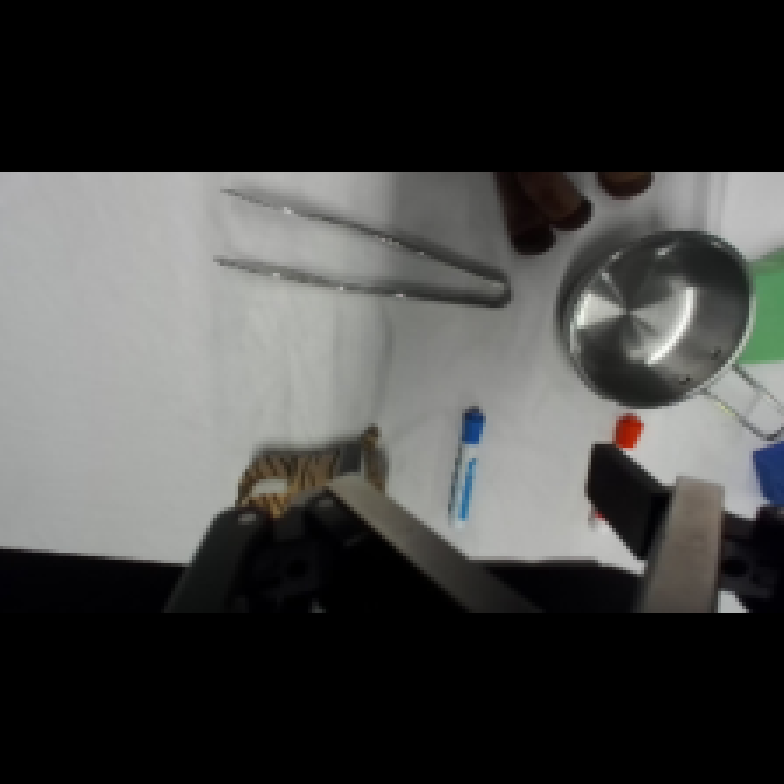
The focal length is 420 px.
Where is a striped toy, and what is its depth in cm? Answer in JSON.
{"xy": [316, 470], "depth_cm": 37.0}
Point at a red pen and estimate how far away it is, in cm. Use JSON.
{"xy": [628, 428], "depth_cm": 38.1}
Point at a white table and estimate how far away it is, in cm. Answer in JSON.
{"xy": [141, 351], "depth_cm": 37.6}
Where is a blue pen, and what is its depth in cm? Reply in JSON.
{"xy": [467, 463], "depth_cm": 39.7}
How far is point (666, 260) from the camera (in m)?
0.327
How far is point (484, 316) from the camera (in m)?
0.359
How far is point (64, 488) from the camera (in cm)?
43.1
